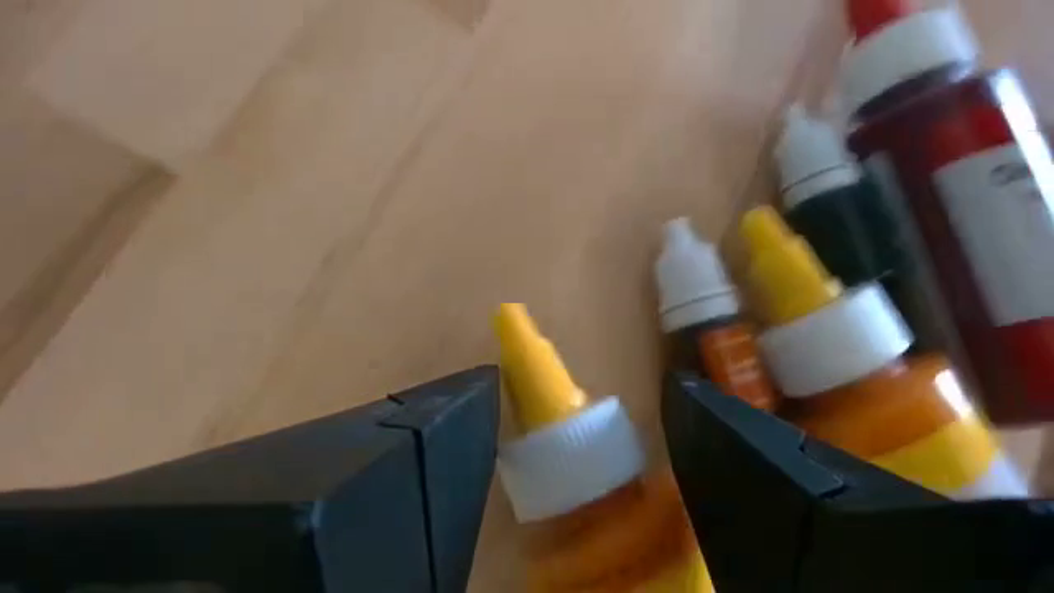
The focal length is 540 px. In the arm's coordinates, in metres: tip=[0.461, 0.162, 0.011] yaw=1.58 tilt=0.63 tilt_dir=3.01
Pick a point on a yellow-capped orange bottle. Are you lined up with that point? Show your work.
Yellow-capped orange bottle: pixel (560, 470)
Spot straight below the gripper: (588, 389)
Error right in the picture ≈ -0.007 m
Error up in the picture ≈ -0.015 m
Picture right, in the arm's axes = (cos(yaw), sin(yaw)) = (cos(1.58), sin(1.58)) = (-0.009, 1.000)
Picture up, in the arm's axes = (-sin(yaw), cos(yaw)) = (-1.000, -0.009)
Move = error right × picture right + error up × picture up = -0.007 × (-0.009, 1.000) + (-0.015) × (-1.000, -0.009) = (0.015, -0.007) m
Goal = tip + move = (0.461, 0.162) + (0.015, -0.007) = (0.476, 0.155) m
Distance to move = √(0.015² + (-0.007)²) = 0.017 m
Lined up (within 0.02 m)? 0.017 < 0.02, so yes
